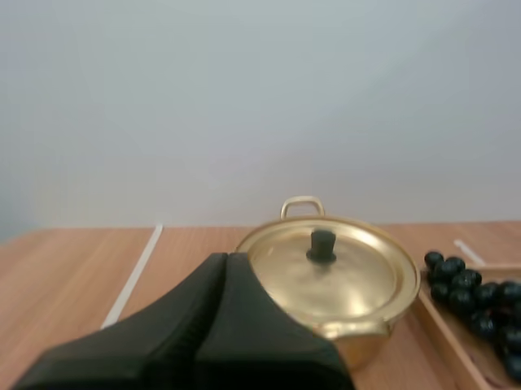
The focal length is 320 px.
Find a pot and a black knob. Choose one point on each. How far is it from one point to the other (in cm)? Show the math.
Pot: at (337, 274), depth ≈ 27.5 cm
Black knob: at (322, 239), depth ≈ 28.3 cm
Gap in the image plane ≈ 3.2 cm
Depth gap = 28.3 - 27.5 = 0.8 cm
Distance = √(gap in the image plane² + depth gap²) = √(3.2² + 0.8²) = 3.3 cm
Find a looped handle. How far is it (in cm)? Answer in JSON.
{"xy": [294, 201], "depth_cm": 38.6}
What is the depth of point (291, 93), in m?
0.431
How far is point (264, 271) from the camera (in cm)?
28.7
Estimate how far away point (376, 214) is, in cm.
51.6
